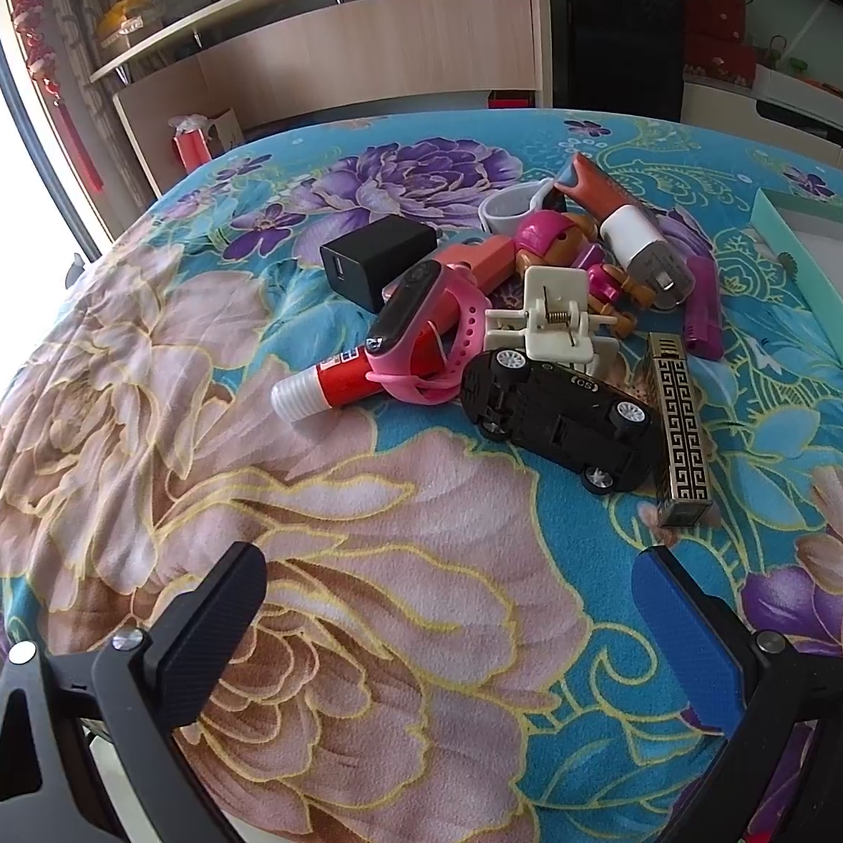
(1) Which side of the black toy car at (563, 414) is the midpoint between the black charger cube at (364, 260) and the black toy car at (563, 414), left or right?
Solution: left
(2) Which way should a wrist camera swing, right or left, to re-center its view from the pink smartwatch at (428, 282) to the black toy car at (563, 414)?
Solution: right
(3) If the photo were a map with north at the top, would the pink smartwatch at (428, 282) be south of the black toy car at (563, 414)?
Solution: no
